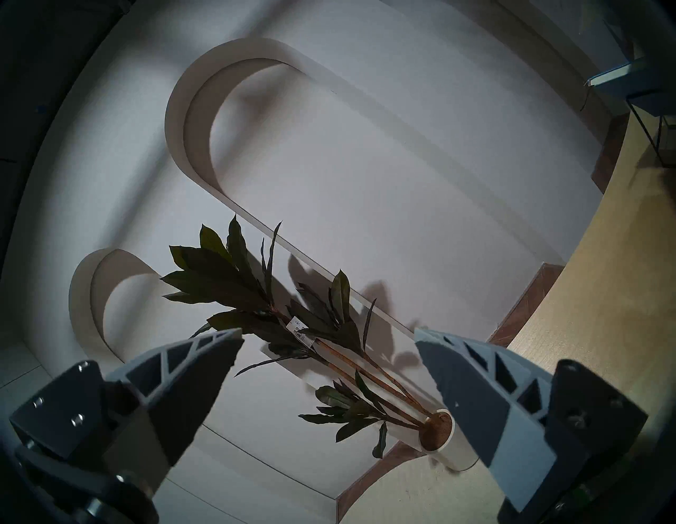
Prompt: Compare the depth of pixel (399, 164) and pixel (338, 440). Which is farther?
Response: Pixel (399, 164).

Prompt: What's the z-distance of pixel (303, 390) from the camera? Roughly is fine.
Response: 143 cm.

Prompt: Estimate, in the real 3D scene, the distance from pixel (399, 164) to pixel (303, 390). Roughly is fine.
Response: 136 cm.

Prompt: Let me know the depth of pixel (301, 377). Roughly is fine.
Response: 125 cm.

Prompt: What's the range from the camera to pixel (497, 276)? Roughly is fine.
Response: 137 cm.

Prompt: How distant is pixel (338, 440) from pixel (474, 213)? Roughly is fine.
Response: 126 cm.

Prompt: Less than 100 cm from the camera: is that where pixel (131, 332) is? Reply YES or NO.
Response: NO.

